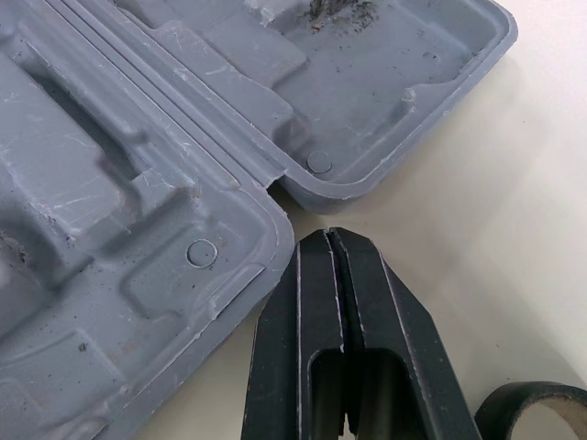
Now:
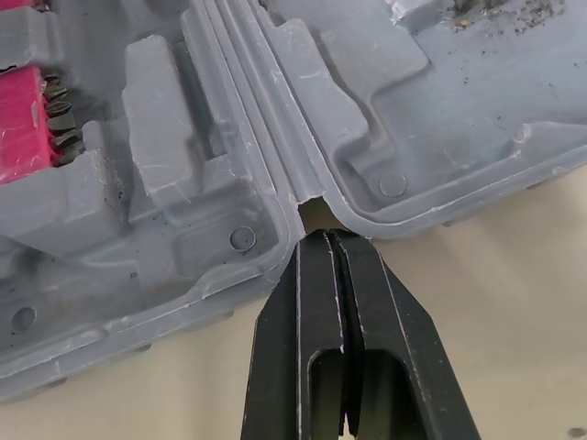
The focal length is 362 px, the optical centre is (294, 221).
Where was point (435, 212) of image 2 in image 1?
moved
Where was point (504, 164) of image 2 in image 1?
moved
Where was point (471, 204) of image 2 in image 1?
moved
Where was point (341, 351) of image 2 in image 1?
on the gripper
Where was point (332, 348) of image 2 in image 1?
on the gripper
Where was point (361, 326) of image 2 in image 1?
on the gripper
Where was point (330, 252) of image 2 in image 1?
on the gripper
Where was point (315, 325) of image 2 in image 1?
on the gripper
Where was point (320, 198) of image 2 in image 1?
moved
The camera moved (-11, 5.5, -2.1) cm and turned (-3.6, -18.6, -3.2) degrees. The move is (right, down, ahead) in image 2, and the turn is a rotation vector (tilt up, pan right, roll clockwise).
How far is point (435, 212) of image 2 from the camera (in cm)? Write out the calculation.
Same point in image 1: it moved, so can't triangulate
Estimated depth ≈ 8.8 cm
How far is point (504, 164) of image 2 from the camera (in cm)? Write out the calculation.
Same point in image 1: it moved, so can't triangulate
Estimated depth ≈ 8.7 cm
